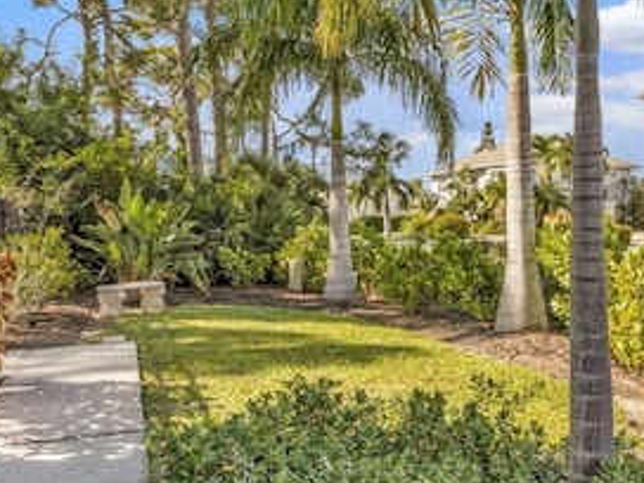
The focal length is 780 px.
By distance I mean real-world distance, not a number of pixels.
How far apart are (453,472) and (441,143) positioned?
10.5 m

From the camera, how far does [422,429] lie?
4035 mm

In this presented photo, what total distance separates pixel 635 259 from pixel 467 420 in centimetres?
395

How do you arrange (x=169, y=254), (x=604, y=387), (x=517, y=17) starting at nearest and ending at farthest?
(x=604, y=387) < (x=517, y=17) < (x=169, y=254)

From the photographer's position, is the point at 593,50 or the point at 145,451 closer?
the point at 593,50

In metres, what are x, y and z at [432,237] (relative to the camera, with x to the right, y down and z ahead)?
(1.82, -0.05, 12.63)

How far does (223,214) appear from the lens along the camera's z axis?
56.0ft

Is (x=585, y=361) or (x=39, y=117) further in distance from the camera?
(x=39, y=117)

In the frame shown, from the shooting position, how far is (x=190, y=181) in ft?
57.3

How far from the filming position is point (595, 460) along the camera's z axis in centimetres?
332

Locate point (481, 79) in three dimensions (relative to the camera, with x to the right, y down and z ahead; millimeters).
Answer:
(1743, -1752, 8364)

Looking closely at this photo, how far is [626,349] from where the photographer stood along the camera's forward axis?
730 cm

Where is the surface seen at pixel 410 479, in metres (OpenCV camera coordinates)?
(0.35, 0.92, 2.99)

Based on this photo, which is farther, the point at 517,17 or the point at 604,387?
the point at 517,17

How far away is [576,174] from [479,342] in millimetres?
6080

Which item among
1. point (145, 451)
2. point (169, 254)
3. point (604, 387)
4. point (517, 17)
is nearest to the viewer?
point (604, 387)

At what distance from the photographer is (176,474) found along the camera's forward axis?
345 centimetres

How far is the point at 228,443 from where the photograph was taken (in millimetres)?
3532

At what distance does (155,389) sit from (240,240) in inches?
380

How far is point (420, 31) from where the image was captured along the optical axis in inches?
174

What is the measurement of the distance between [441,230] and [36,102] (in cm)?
902

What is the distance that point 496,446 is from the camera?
152 inches

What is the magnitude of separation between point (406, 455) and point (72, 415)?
11.8 ft
